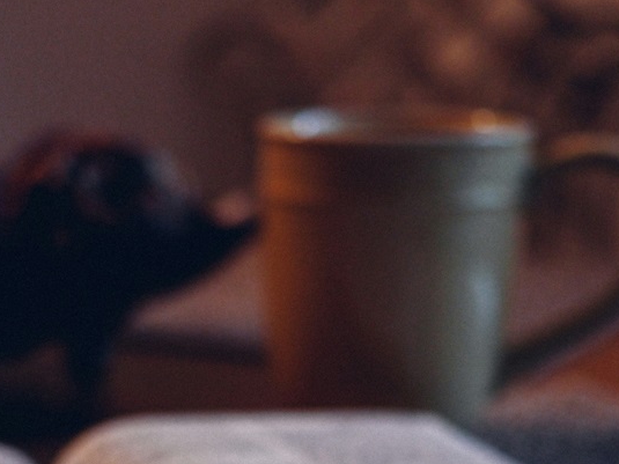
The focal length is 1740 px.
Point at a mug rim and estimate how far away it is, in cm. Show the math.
Position in the image: (397, 125)
Edges: (260, 125), (531, 127)
Size in the image = sqrt((531 - 260)**2 + (127 - 125)**2) = 271 px
Actual size ~ 8.3 cm
Depth = focal length * actual size / size in the image = 1740 * 8.3 / 271 = 53.3 cm
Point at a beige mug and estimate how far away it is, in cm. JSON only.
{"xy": [418, 250], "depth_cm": 50.2}
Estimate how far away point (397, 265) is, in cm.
50.3
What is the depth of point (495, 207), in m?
0.50
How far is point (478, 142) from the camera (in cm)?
49.0
